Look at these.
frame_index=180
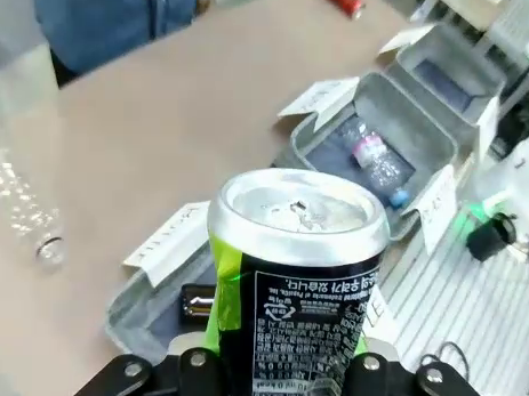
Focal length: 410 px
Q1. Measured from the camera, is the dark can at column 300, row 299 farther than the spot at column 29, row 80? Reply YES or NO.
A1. NO

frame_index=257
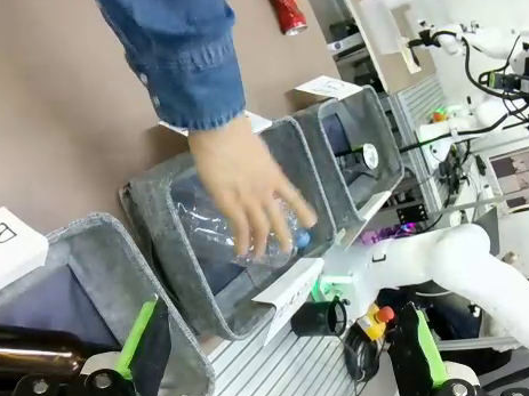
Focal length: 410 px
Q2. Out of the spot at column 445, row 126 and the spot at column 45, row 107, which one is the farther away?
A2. Farther: the spot at column 445, row 126

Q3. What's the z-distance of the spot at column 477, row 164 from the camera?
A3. It's about 2.565 m away.

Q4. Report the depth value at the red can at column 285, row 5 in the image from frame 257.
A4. It's roughly 0.822 m from the lens.

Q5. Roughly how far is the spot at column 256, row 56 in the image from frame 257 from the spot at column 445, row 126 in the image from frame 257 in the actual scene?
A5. Straight line: 1.413 m.

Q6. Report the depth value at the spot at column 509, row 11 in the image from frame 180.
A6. Looks like 1.830 m.

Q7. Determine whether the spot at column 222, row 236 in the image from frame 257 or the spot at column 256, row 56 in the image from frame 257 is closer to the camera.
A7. The spot at column 222, row 236 in the image from frame 257 is closer to the camera.

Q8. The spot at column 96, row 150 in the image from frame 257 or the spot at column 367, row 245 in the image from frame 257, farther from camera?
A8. The spot at column 367, row 245 in the image from frame 257 sits farther back.

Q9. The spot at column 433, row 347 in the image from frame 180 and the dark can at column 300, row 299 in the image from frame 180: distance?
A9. Estimated: 0.789 m.

